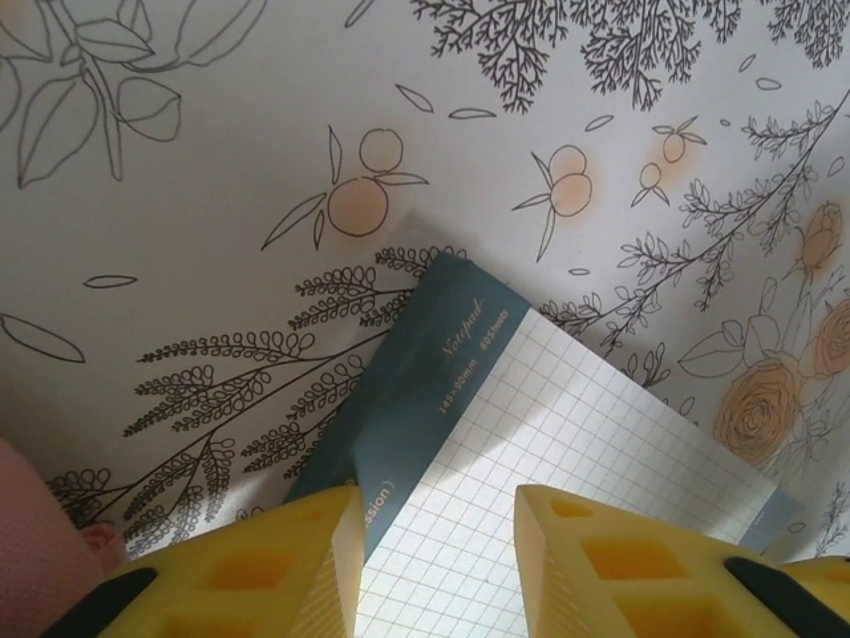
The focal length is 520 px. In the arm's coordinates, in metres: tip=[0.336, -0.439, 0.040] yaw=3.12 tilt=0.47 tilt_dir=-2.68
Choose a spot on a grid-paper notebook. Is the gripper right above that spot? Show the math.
Grid-paper notebook: pixel (476, 402)
Spot straight below the gripper: (422, 487)
Gap right in the picture: about 0.012 m
Gap up in the picture: about 0.015 m
Picture right, in the arm's axes = (cos(yaw), sin(yaw)) = (cos(3.12), sin(3.12)) = (-1.000, 0.022)
Picture up, in the arm's axes = (-sin(yaw), cos(yaw)) = (-0.022, -1.000)
Move = gap right * picture right + gap up * picture up = 0.012 * (-1.000, 0.022) + 0.015 * (-0.022, -1.000) = (-0.012, -0.015) m
New position = tip + move = (0.336, -0.439) + (-0.012, -0.015) = (0.324, -0.454) m
Distance to move = sqrt((-0.012)^2 + (-0.015)^2) = 0.019 m
Lined up (within 0.02 m)? 0.019 < 0.02, so yes
